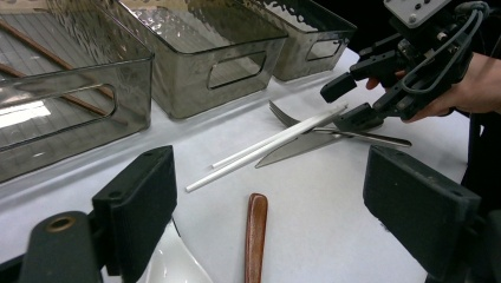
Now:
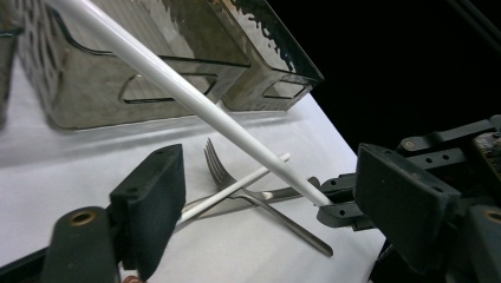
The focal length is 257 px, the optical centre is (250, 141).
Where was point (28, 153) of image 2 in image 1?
[167, 137]
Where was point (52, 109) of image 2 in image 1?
[172, 107]
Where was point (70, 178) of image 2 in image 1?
[195, 146]
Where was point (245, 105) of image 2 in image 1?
[294, 74]
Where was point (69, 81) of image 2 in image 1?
[179, 81]
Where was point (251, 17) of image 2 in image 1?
[274, 3]
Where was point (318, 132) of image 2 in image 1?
hidden
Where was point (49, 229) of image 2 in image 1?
[195, 174]
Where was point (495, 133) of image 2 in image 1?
moved
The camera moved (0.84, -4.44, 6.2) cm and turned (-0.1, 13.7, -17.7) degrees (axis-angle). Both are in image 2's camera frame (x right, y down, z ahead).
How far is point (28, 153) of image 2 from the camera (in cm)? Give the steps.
In image 1: (167, 137)
Lens distortion: small
With the camera's turn undone = (167, 137) rotated by (0.1, -13.7, 17.7) degrees = (99, 98)
Shift in x = 99 - 28 = 71 px
Pixels from centre = 99 - 250 = -151 px
Depth = (focal length * move right - pixels from centre * move ahead) / shift = (257 * 0.84 - (-151) * 6.2) / 71 = (215.88 - (-936.2)) / 71 = 1152.08 / 71 = 16.2 cm
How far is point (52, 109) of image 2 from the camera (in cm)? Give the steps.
In image 1: (172, 107)
Lens distortion: small
With the camera's turn undone = (172, 107) rotated by (0.1, -13.7, 17.7) degrees = (116, 68)
Shift in x = 116 - 52 = 64 px
Pixels from centre = 116 - 250 = -134 px
Depth = (focal length * move right - pixels from centre * move ahead) / shift = (257 * 0.84 - (-134) * 6.2) / 64 = (215.88 - (-830.8)) / 64 = 1046.68 / 64 = 16.4 cm
